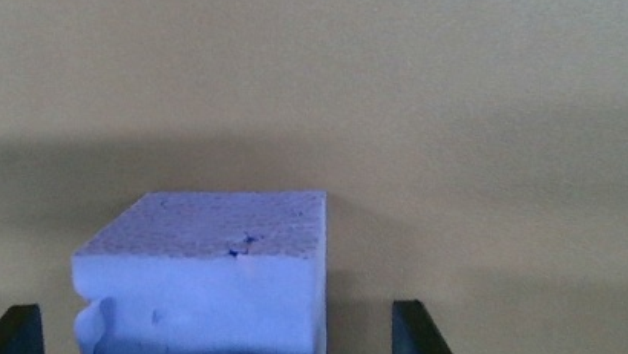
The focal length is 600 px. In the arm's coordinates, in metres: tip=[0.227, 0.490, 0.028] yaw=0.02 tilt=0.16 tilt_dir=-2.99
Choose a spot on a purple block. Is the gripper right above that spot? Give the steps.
Purple block: pixel (202, 316)
Where the gripper would land: (218, 311)
Gap right in the image ≈ 0.004 m
Gap up in the image ≈ 0.017 m
Image right, in the arm's axes = (cos(yaw), sin(yaw)) = (cos(0.02), sin(0.02)) = (1.000, 0.020)
Image up, in the arm's axes = (-sin(yaw), cos(yaw)) = (-0.020, 1.000)
Move = gap right · image right + gap up · image up = 0.004 · (1.000, 0.020) + 0.017 · (-0.020, 1.000) = (0.004, 0.017) m
Goal = tip + move = (0.227, 0.490) + (0.004, 0.017) = (0.231, 0.507) m
Distance to move = √(0.004² + 0.017²) = 0.017 m
Lined up (within 0.02 m)? 0.017 < 0.02, so yes
